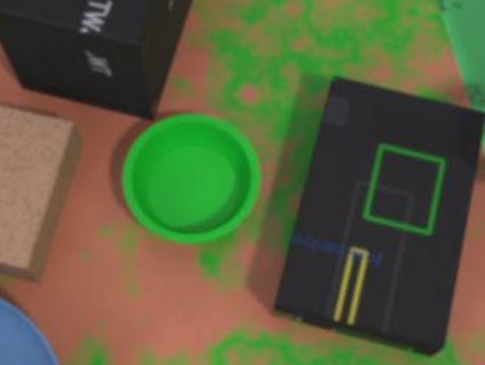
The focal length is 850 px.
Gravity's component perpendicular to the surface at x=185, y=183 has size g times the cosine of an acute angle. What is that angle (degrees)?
0 deg

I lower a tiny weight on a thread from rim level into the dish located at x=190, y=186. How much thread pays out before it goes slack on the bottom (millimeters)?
13 millimeters

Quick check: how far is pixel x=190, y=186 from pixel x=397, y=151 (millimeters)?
81 millimeters

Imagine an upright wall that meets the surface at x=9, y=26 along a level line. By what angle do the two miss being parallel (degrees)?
0 deg

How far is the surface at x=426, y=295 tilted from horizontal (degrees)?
0 deg

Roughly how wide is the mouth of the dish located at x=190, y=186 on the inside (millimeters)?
46 millimeters

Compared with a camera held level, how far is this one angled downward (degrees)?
70 deg

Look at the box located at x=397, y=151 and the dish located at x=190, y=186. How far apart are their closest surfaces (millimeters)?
16 millimeters

